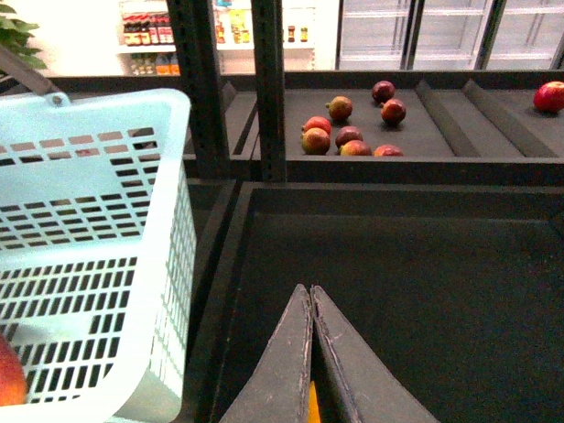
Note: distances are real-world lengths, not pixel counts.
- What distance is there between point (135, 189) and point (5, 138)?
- About 13.2 centimeters
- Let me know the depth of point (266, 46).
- About 64.4 centimeters
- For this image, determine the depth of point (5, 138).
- About 36.1 centimeters
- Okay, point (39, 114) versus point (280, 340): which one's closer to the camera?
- Point (280, 340)
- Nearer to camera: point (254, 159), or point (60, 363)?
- Point (60, 363)
